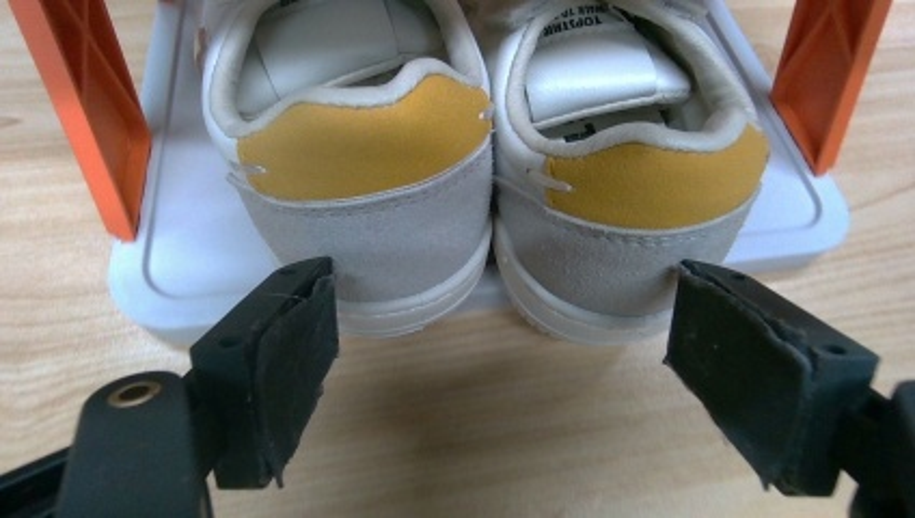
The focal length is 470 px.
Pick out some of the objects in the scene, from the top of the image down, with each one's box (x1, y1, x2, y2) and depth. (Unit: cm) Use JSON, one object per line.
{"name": "white sneaker", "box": [203, 0, 492, 337], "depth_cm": 8.2}
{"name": "white sneaker", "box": [475, 0, 768, 343], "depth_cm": 8.7}
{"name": "white plastic shoe rack", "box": [110, 0, 848, 345], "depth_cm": 14.0}

